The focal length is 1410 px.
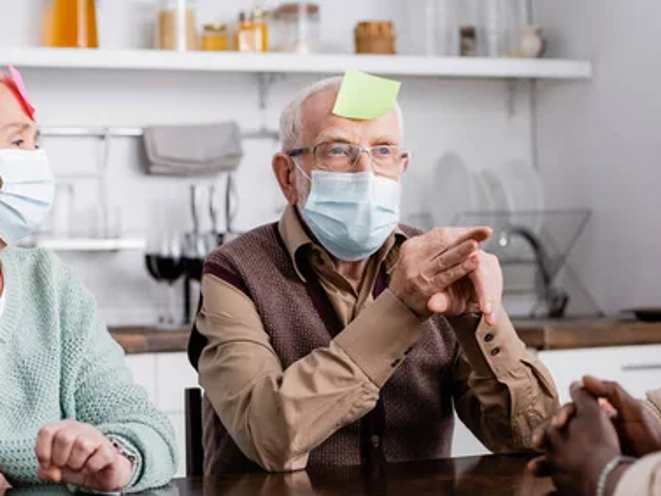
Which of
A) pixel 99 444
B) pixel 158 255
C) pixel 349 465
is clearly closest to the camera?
pixel 99 444

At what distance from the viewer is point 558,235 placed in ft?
14.5

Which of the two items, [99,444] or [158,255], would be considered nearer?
[99,444]

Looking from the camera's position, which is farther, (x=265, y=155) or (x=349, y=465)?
(x=265, y=155)

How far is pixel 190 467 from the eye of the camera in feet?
7.56

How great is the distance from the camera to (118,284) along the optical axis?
407 cm

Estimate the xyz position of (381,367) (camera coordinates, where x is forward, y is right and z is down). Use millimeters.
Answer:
(2033, 73, 172)

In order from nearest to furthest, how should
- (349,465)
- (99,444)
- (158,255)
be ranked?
(99,444) → (349,465) → (158,255)

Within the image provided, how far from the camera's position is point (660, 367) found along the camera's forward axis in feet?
12.2

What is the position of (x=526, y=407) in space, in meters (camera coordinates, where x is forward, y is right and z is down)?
(2.16, 0.30, 0.24)

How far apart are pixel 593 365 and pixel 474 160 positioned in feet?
3.67

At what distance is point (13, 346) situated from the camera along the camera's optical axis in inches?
78.7

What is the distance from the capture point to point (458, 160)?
14.4ft

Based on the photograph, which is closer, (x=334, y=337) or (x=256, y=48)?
(x=334, y=337)

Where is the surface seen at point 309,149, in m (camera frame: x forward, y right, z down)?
(2.32, -0.03, -0.16)

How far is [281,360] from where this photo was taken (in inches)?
86.7

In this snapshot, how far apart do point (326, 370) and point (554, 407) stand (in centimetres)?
40

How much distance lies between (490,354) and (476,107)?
253 centimetres

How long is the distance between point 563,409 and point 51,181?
99cm

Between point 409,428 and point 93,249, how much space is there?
6.41 ft

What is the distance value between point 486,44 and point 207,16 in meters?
0.90

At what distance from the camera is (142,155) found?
413 centimetres

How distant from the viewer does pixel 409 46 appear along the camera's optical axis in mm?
4434
